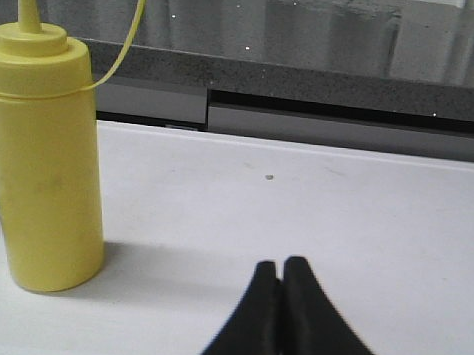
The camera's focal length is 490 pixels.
is the bottle at (43, 155) on the gripper's right side
Answer in JSON.
Answer:
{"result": false}
how much further forward from the fingertips to the bottle at (43, 155)
I need it in centimetres. Round it. Answer in JSON.
Answer:
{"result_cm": 17}
